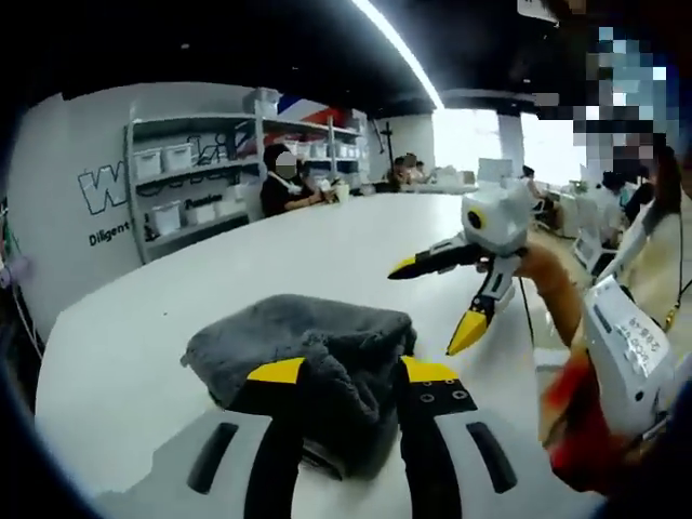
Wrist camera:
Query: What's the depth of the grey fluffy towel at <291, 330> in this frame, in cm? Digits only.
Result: 21.7
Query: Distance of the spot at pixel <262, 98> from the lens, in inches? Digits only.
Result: 86.3
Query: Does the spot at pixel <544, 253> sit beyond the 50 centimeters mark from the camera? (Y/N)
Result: N
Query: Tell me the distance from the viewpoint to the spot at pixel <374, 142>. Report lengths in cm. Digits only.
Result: 515.1
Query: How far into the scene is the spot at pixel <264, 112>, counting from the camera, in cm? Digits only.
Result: 229.6
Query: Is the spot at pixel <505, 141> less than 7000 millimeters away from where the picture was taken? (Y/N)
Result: Y
